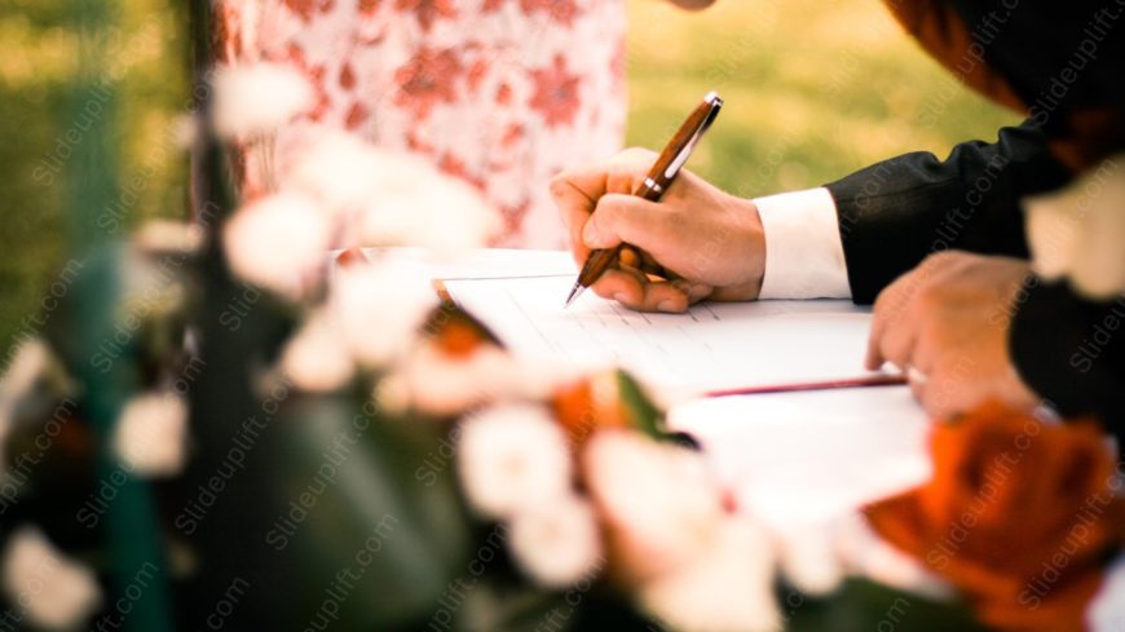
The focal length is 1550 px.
Tell me the width of the pen in the real world.
Answer:
about 0.5 in
Estimate the distance between the camera and the pen.
Answer:
about 32.0 in
Compute the real length of the pen.
Answer:
about 5.3 in
What is the Euclidean distance between the pen located at 653,185 and the white shirt cuff located at 802,247?
Answer:
about 3.4 in
